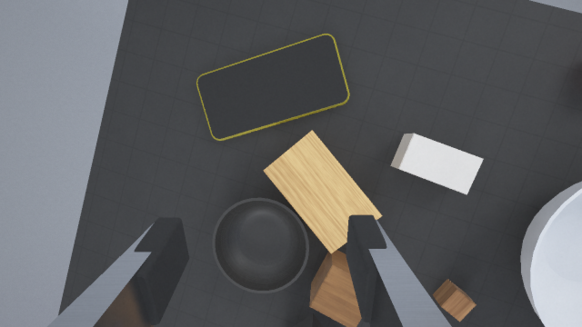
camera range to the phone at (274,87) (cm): 31
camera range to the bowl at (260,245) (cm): 33
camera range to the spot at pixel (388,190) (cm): 31
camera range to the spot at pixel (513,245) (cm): 30
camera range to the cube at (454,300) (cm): 29
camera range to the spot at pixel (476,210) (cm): 30
